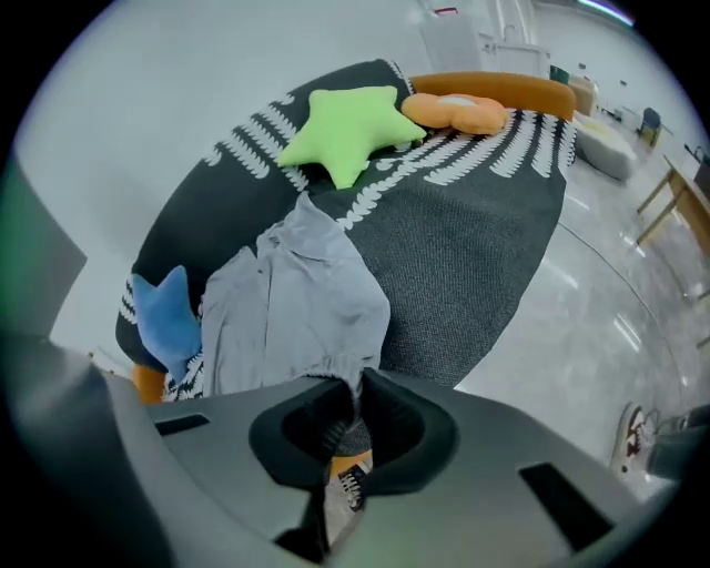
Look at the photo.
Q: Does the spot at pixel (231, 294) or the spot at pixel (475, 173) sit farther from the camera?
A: spot at pixel (231, 294)
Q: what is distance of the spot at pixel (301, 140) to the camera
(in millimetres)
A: 340
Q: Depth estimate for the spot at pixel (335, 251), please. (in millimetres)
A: 271
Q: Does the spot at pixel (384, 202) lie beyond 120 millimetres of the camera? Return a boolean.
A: True
